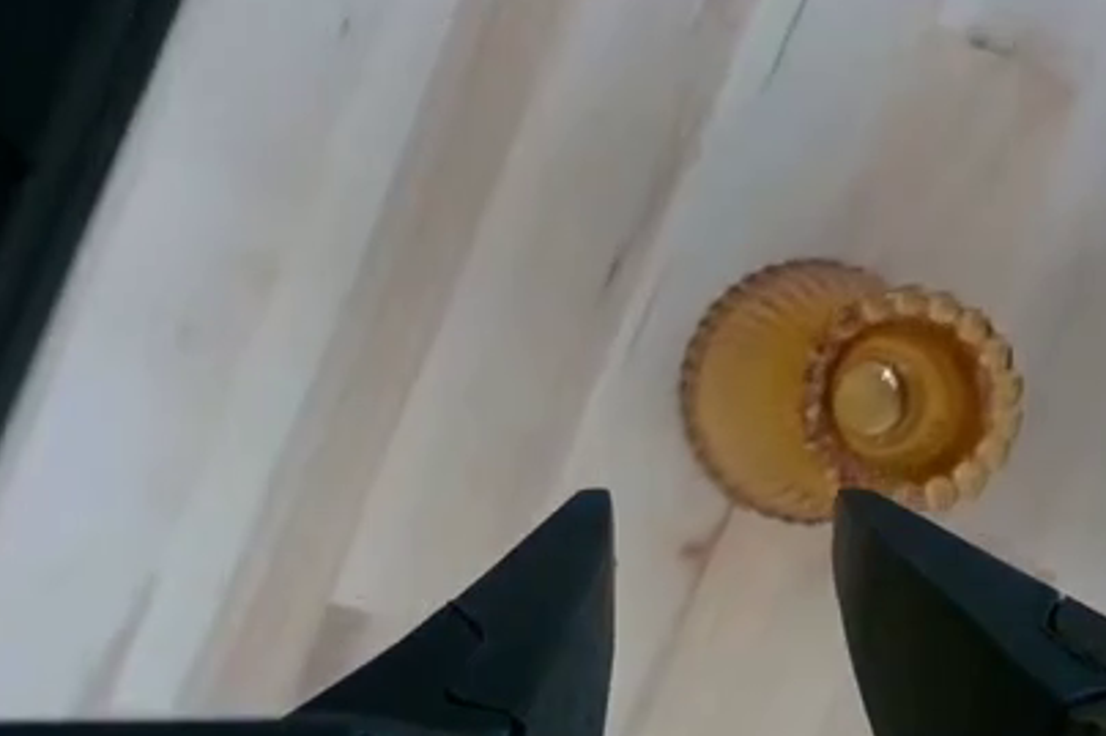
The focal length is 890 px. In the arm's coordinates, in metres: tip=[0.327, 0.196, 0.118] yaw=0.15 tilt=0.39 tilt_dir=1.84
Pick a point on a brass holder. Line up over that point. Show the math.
Brass holder: at (847, 376)
Where the gripper would land: (722, 468)
Offset right in the picture ≈ 0.019 m
Offset up in the picture ≈ 0.021 m
Picture right, in the arm's axes = (cos(yaw), sin(yaw)) = (cos(0.15), sin(0.15)) = (0.989, 0.149)
Picture up, in the arm's axes = (-sin(yaw), cos(yaw)) = (-0.149, 0.989)
Move = offset right × picture right + offset up × picture up = 0.019 × (0.989, 0.149) + 0.021 × (-0.149, 0.989) = (0.016, 0.024) m
New position = tip + move = (0.327, 0.196) + (0.016, 0.024) = (0.343, 0.220) m
Length of the move = √(0.016² + 0.024²) = 0.029 m
Lined up before moving (within 0.02 m)? 0.029 ≥ 0.02, so no
